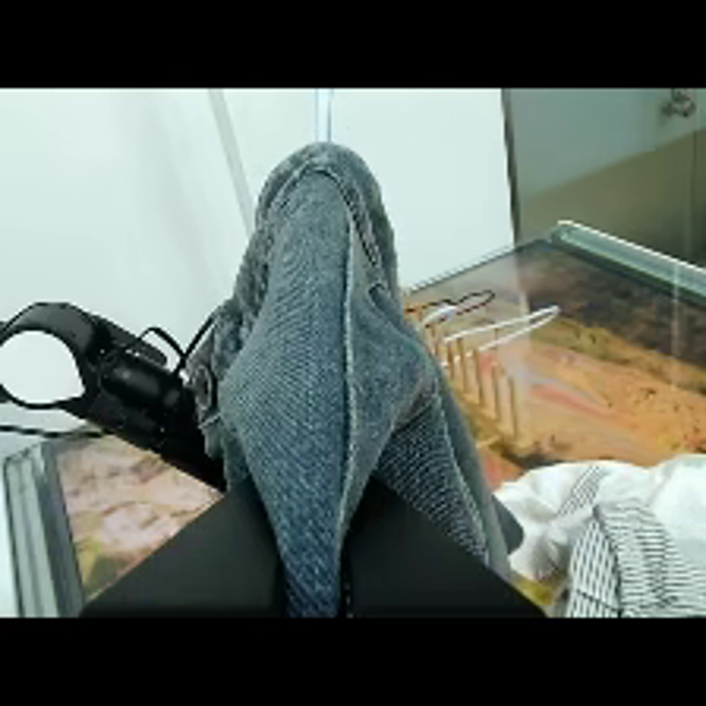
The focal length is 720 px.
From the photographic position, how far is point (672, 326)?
3.204 feet

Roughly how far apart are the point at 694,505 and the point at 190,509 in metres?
0.539

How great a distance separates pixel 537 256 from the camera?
1.253 meters

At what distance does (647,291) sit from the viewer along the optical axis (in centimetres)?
106.8

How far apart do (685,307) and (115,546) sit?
825 mm

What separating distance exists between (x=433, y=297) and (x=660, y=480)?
55.4cm

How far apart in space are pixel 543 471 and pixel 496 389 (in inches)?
6.71

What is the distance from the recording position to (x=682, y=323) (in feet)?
3.206

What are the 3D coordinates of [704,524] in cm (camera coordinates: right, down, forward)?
(35.8, 12.0, 65.4)

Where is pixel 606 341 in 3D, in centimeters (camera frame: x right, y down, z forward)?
(40.6, -6.8, 97.9)

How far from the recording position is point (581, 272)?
3.833 ft

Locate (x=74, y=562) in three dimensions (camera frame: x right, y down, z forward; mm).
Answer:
(-269, 198, 837)

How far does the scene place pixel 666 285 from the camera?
107.2cm

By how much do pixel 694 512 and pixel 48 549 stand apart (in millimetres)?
702

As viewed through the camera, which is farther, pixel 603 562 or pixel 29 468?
pixel 29 468

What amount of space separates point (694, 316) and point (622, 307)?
3.79 inches

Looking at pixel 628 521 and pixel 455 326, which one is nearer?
pixel 628 521

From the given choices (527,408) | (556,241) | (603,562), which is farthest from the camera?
(556,241)

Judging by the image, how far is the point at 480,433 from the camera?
0.864m

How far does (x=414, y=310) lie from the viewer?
3.851 ft

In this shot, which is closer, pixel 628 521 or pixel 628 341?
pixel 628 521

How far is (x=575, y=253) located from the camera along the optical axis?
48.43 inches

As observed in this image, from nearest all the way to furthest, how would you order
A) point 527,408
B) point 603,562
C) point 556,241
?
point 603,562, point 527,408, point 556,241
